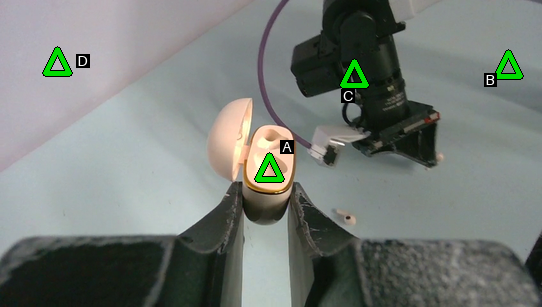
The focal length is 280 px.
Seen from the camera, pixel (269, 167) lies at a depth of 0.124 m.
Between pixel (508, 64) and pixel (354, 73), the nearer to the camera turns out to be pixel (354, 73).
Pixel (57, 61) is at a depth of 0.474 m.
